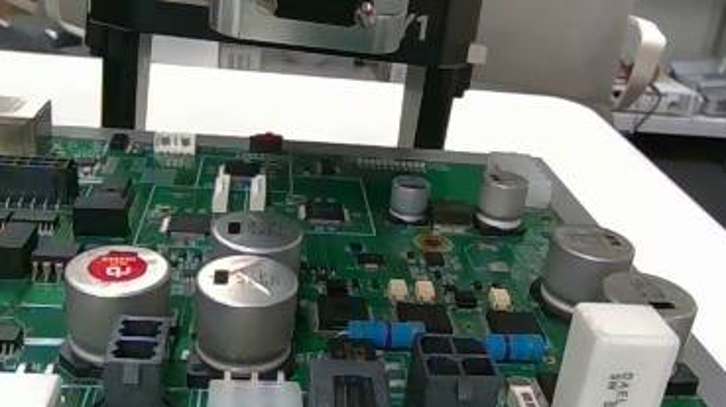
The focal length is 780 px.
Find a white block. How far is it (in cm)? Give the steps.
Location: (612, 376)
Opposite edges: (561, 374), (662, 399)
Size in the image = sqrt((662 - 561)^2 + (399 - 374)^2) = 104 px
Actual size: about 1.6 cm
Depth = focal length * actual size / size in the image = 780 * 1.6 / 104 = 12.0 cm
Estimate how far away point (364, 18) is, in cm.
13.6
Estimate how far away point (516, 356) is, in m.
0.152
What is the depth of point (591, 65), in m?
1.825
